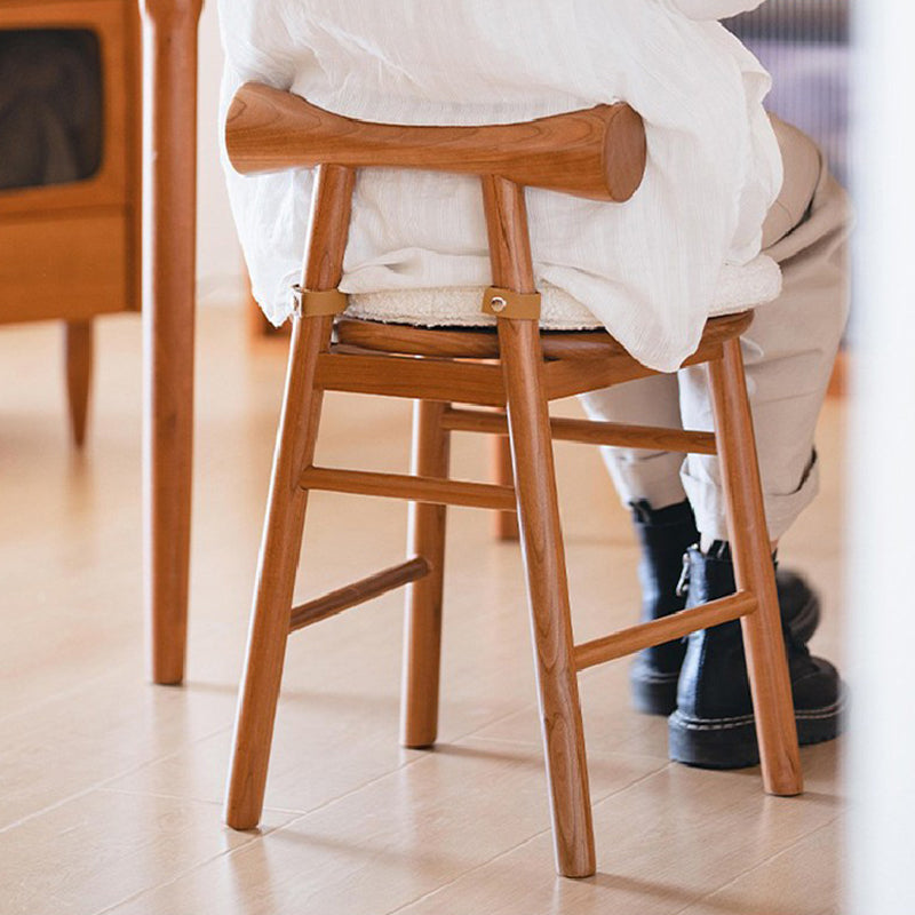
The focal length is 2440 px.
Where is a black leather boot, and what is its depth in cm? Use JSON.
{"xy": [727, 683], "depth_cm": 230.3}
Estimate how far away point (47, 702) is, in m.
2.512
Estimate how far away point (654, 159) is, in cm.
196.4
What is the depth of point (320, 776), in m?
2.277
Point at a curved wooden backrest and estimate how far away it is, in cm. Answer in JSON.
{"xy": [476, 151], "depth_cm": 194.4}
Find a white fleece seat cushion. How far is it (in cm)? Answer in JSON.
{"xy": [551, 302], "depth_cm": 198.7}
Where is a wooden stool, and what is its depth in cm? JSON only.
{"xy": [528, 428], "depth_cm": 197.8}
